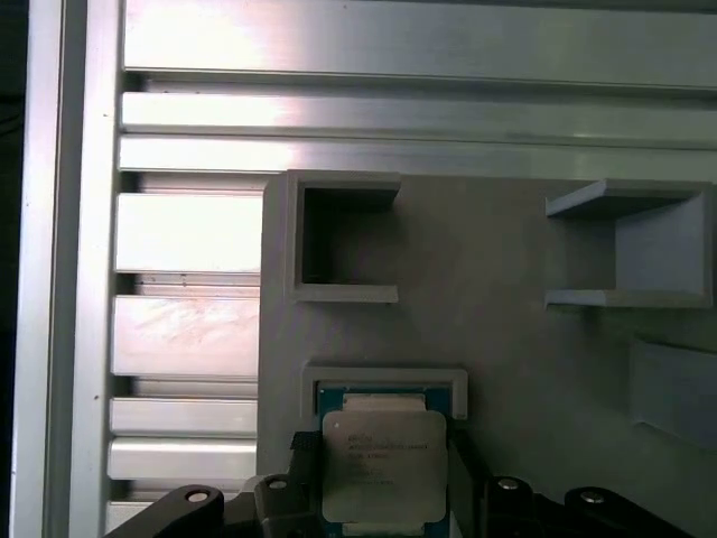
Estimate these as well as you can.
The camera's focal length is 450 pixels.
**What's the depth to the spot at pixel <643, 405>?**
16.4 cm

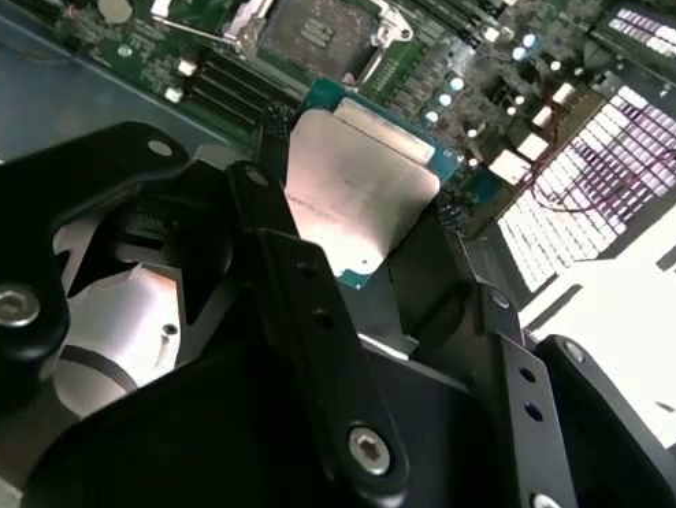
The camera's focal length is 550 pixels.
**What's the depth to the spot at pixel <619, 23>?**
31.0 cm

